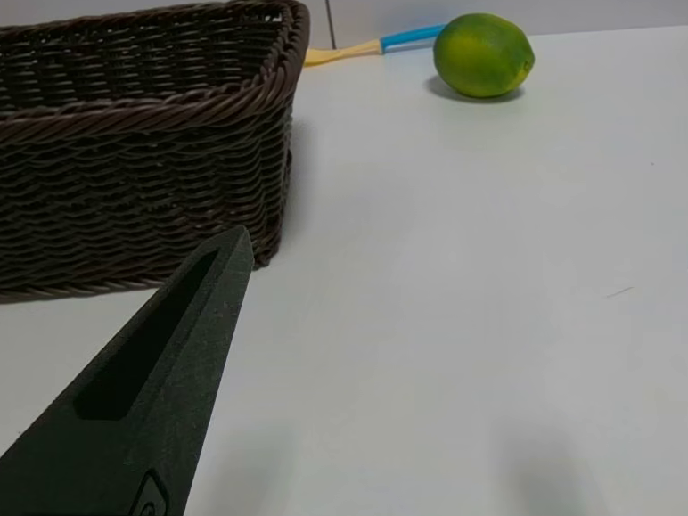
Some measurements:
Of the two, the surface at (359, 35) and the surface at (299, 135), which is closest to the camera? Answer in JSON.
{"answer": "surface at (299, 135)"}
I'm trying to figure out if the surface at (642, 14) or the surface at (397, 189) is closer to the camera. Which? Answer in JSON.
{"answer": "surface at (397, 189)"}
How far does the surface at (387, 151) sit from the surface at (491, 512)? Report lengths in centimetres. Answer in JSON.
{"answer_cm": 29.2}
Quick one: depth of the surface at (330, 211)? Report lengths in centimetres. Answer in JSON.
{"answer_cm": 37.8}
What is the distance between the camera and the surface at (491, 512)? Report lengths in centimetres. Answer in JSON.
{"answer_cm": 19.9}
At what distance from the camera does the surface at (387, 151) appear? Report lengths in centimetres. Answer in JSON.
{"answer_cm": 43.5}
